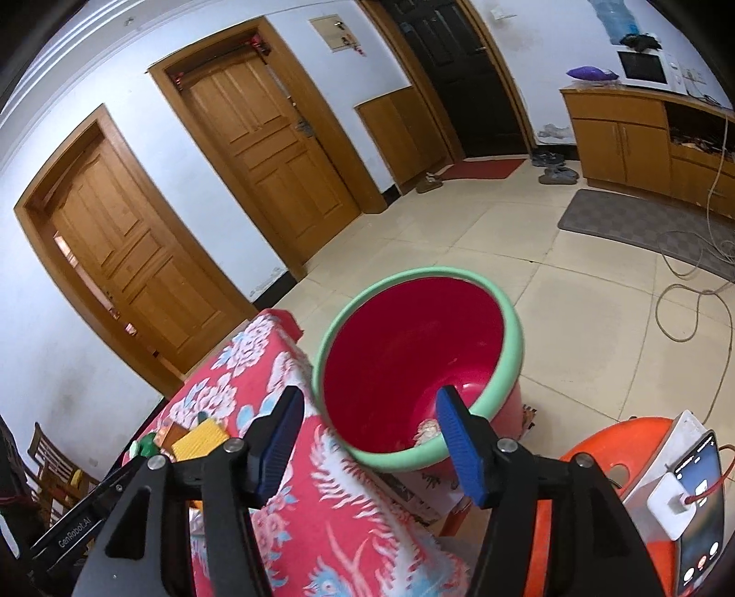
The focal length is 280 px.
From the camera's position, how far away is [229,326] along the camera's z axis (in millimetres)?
2003

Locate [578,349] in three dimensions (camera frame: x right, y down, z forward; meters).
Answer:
(0.620, 0.089, 0.664)

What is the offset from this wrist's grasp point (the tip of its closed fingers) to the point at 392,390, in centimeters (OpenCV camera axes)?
(3.8, 7.9, 31.8)

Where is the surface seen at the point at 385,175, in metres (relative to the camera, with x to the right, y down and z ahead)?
(0.141, -1.208, 2.151)

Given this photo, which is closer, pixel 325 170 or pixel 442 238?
pixel 442 238

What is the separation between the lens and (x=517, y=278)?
99.1cm

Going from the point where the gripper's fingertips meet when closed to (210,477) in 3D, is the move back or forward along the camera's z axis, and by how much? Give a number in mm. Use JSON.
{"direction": "back", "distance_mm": 71}

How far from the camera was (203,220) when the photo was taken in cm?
150.2

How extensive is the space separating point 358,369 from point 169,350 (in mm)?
2165

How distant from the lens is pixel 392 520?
0.534 ft

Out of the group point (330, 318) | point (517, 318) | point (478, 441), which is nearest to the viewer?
point (478, 441)

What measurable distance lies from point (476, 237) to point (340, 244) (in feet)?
3.653

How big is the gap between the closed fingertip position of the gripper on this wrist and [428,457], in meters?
0.110

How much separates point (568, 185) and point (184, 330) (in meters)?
2.848

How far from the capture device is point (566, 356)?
0.672 metres

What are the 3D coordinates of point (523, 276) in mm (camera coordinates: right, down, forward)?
(608, -168, 977)

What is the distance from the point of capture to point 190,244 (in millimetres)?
1509

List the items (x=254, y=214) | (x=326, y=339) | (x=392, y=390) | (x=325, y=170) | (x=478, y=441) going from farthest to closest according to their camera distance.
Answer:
1. (x=325, y=170)
2. (x=254, y=214)
3. (x=392, y=390)
4. (x=326, y=339)
5. (x=478, y=441)

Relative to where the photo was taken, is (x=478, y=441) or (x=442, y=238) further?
(x=442, y=238)

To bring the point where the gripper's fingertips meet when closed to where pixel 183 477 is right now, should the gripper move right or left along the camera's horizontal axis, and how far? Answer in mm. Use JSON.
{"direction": "left", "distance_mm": 56}

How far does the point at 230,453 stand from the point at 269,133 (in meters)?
2.340

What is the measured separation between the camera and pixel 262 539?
0.179m

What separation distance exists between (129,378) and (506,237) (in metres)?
2.500

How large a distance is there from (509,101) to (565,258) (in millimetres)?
1628

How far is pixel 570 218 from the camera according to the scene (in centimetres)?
103.9

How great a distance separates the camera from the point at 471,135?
209.8 cm

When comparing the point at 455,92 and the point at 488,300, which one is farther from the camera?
the point at 455,92
